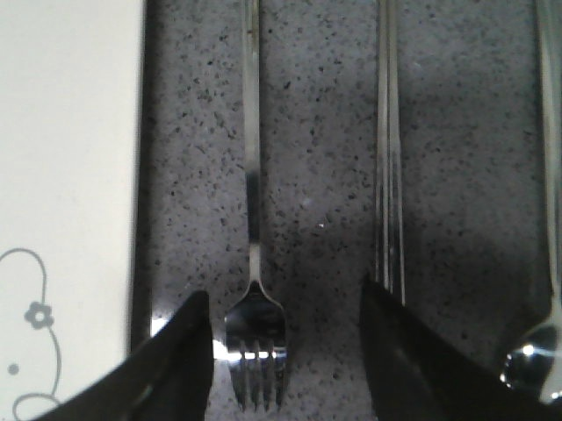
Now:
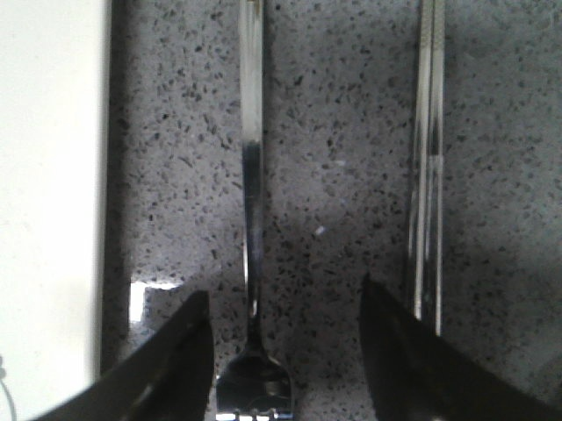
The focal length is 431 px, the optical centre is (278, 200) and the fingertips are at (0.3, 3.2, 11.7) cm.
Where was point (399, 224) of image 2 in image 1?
[368, 195]
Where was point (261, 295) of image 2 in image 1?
[260, 253]
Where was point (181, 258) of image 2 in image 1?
[196, 225]
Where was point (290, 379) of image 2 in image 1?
[285, 319]
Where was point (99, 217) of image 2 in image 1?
[133, 198]
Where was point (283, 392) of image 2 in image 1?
[279, 328]
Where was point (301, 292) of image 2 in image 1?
[293, 251]
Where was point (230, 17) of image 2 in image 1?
[234, 38]
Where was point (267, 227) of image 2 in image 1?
[264, 199]
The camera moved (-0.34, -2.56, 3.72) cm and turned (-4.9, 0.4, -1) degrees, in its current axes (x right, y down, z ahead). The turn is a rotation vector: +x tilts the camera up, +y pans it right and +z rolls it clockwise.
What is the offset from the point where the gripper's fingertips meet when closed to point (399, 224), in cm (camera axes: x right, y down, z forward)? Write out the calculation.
Match in image 1: (368, 195)
Lens distortion: small
Corrected for the turn = (368, 195) rotated by (4.9, -0.4, 1) degrees = (366, 160)
Shift in y = 160 - 224 = -64 px
Pixels from centre = 160 - 200 = -40 px
Depth = (focal length * move down - pixels from centre * move ahead) / shift = (431 * (-2.56) - (-40) * 3.72) / (-64) = (-1103.36 - (-148.8)) / (-64) = -954.56 / (-64) = 14.9 cm
Right of the camera = (x - centre x) * depth / focal length = (399 - 278) * 14.9 / 431 = 4.2 cm
Down from the camera = (y - centre y) * depth / focal length = (224 - 200) * 14.9 / 431 = 0.8 cm
Offset = (right, down, depth) - fingertips = (4.2, 0.8, 14.9) - (0.3, 3.2, 11.7) = (3.9, -2.4, 3.2) cm
If I closed now, would that point be between the fingertips? no
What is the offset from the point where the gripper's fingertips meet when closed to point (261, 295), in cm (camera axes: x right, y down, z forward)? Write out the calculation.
Match in image 1: (260, 253)
Lens distortion: small
Corrected for the turn = (260, 253) rotated by (4.9, -0.4, 1) degrees = (257, 216)
Shift in y = 216 - 295 = -79 px
Pixels from centre = 216 - 200 = 16 px
Depth = (focal length * move down - pixels from centre * move ahead) / shift = (431 * (-2.56) - 16 * 3.72) / (-79) = (-1103.36 - 59.52) / (-79) = -1162.88 / (-79) = 14.7 cm
Right of the camera = (x - centre x) * depth / focal length = (261 - 278) * 14.7 / 431 = -0.6 cm
Down from the camera = (y - centre y) * depth / focal length = (295 - 200) * 14.7 / 431 = 3.2 cm
Offset = (right, down, depth) - fingertips = (-0.6, 3.2, 14.7) - (0.3, 3.2, 11.7) = (-0.9, 0.0, 3.0) cm
If I closed now, would that point be between the fingertips? no
